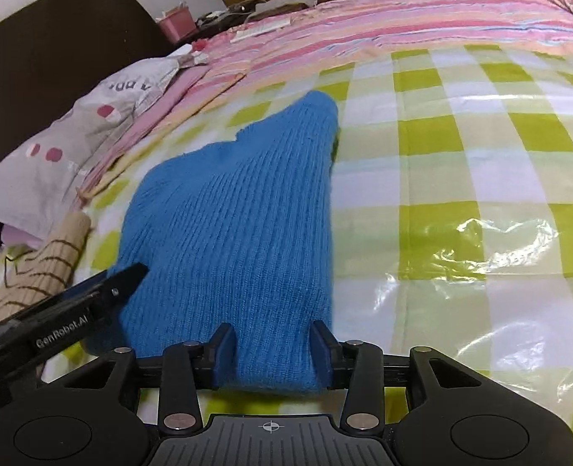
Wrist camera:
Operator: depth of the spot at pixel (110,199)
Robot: 42.0 centimeters
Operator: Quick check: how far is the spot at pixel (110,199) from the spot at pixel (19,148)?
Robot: 32.2 centimeters
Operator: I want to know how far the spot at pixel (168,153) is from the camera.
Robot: 43.7 centimeters
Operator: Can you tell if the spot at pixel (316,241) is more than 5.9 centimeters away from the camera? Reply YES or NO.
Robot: YES
